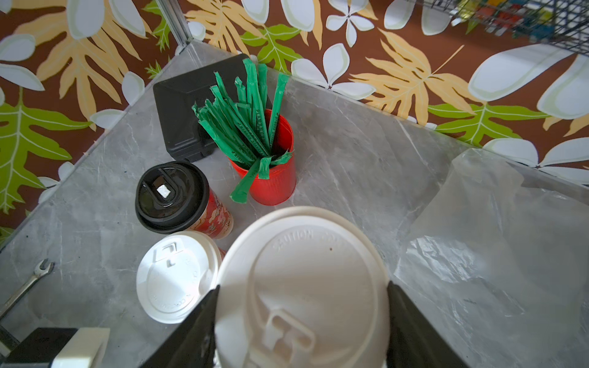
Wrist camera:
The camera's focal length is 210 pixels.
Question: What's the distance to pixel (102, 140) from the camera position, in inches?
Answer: 19.5 in

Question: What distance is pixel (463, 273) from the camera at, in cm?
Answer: 32.8 cm

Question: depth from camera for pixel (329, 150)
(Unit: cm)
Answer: 47.2 cm

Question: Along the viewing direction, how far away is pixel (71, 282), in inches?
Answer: 15.2 in

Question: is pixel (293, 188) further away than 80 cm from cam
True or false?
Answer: false

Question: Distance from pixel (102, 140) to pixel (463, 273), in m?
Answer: 0.782 m

